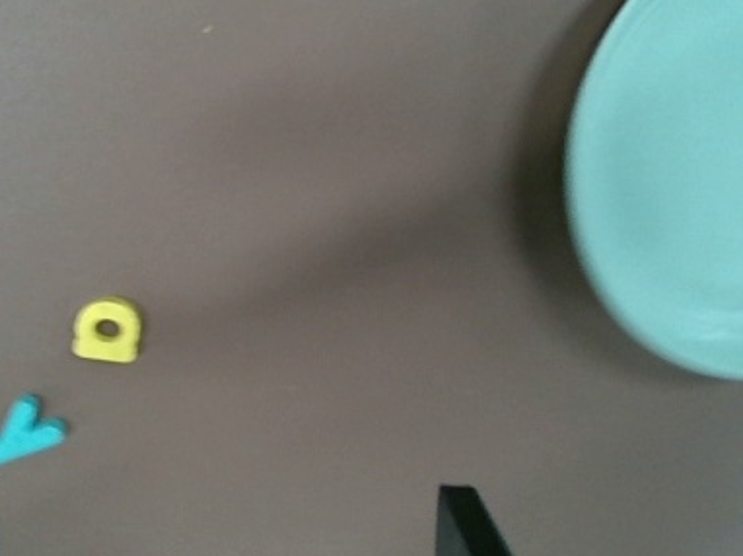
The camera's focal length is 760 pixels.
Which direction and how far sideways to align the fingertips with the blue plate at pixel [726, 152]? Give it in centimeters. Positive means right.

20.8

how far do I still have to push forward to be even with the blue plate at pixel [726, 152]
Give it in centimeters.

16.4

